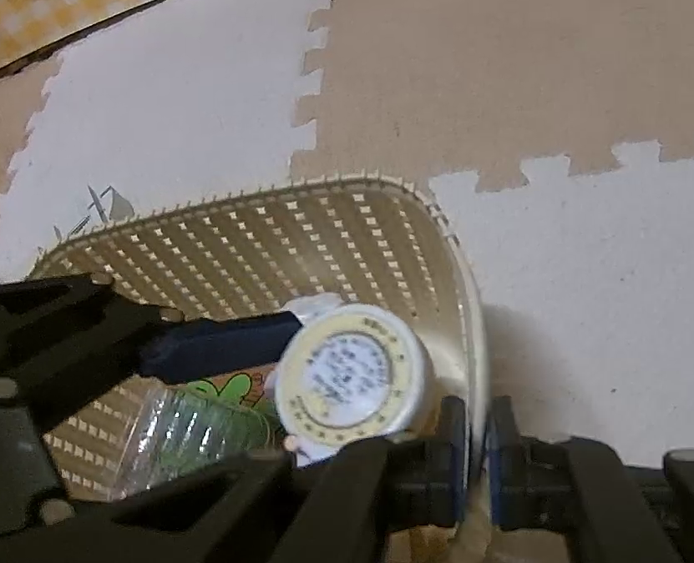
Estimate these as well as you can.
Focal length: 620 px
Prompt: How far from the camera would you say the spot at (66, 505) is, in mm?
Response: Estimated at 119 millimeters.

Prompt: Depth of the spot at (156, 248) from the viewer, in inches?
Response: 9.5 inches or so.

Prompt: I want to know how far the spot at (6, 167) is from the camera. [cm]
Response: The camera is 47.8 centimeters from the spot at (6, 167).

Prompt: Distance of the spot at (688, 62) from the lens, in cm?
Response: The spot at (688, 62) sits about 29.2 centimeters away.

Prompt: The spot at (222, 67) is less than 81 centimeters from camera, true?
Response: Yes

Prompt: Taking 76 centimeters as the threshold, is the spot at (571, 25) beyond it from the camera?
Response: No

